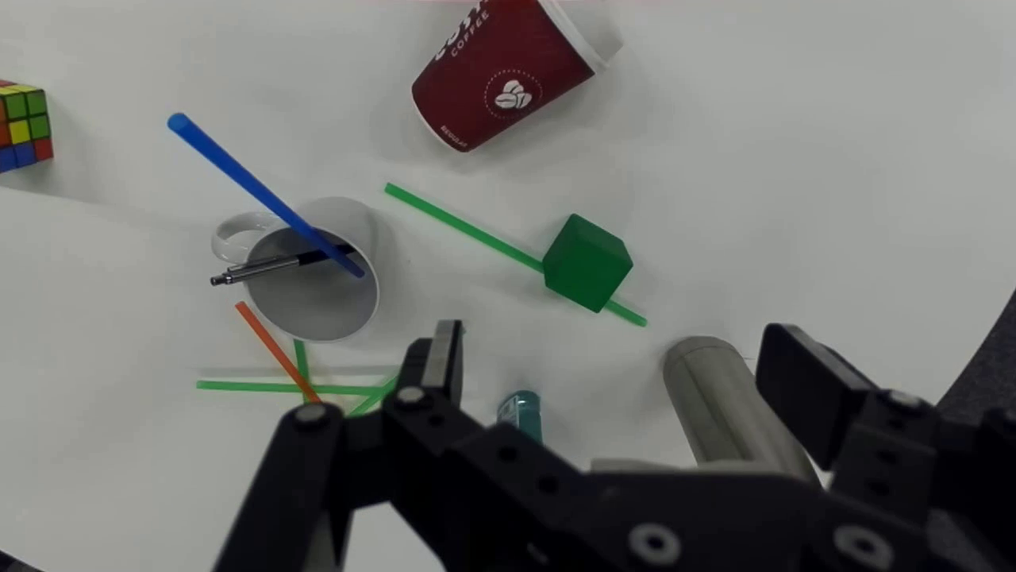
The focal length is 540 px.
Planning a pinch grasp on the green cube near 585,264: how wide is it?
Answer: 62 mm
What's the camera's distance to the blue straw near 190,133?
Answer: 218 mm
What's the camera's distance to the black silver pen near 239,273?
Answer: 351 mm
